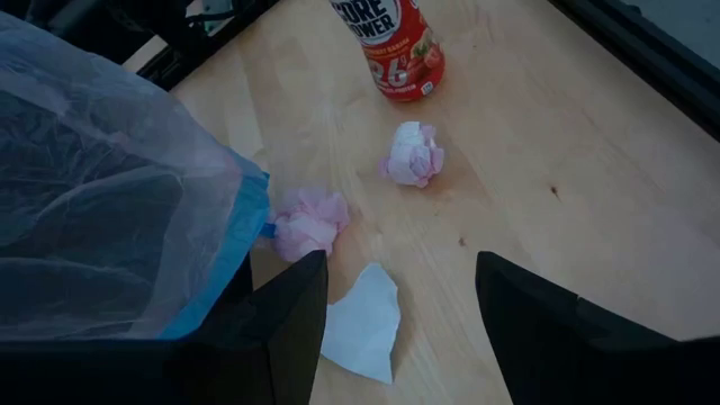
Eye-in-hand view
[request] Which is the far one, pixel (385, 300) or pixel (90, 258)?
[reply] pixel (385, 300)
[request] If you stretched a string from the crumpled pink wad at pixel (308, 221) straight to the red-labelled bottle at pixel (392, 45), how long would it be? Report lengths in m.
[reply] 0.162 metres
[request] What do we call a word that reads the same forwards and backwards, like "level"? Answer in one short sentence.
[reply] A word like that is called a palindrome.
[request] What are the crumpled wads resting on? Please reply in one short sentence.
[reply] They are resting on a wooden surface.
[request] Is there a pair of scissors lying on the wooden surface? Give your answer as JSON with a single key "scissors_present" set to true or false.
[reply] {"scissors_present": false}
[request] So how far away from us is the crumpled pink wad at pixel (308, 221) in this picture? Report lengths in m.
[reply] 0.307 metres
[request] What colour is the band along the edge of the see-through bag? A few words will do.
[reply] Light blue
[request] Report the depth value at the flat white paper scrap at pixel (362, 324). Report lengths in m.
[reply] 0.277 metres
